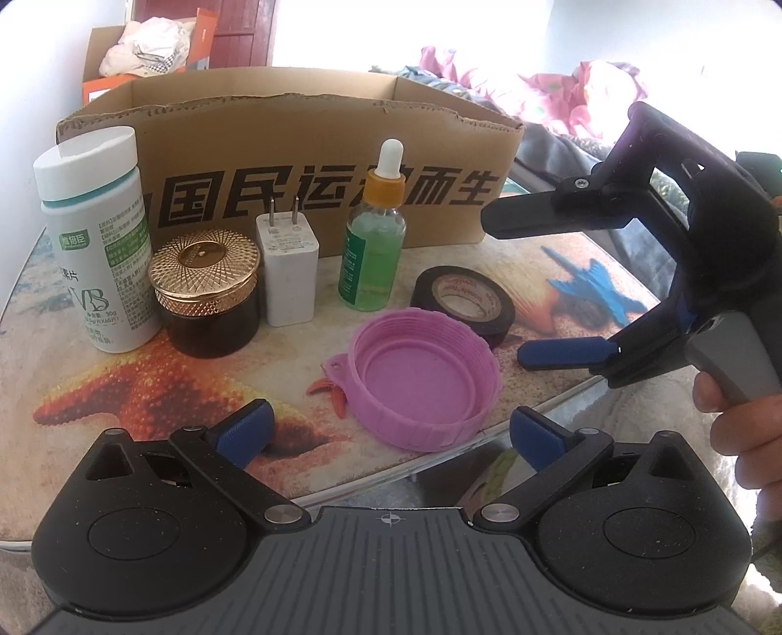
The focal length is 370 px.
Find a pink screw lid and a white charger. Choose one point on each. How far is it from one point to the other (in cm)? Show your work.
Pink screw lid: at (424, 381), depth ≈ 16.7 cm
White charger: at (289, 273), depth ≈ 16.3 cm
Difference in the image plane ≈ 8.0 cm
Depth difference = 16.7 − 16.3 = 0.4 cm
Distance = √(difference in the image plane² + depth difference²) = √(8.0² + 0.4²) = 8.0 cm
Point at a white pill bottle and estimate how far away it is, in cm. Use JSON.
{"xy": [97, 244], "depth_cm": 10.7}
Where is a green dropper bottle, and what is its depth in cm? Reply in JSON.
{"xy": [373, 244], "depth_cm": 17.4}
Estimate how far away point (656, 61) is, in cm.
122.0
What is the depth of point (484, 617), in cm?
3.7
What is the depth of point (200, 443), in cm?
8.3
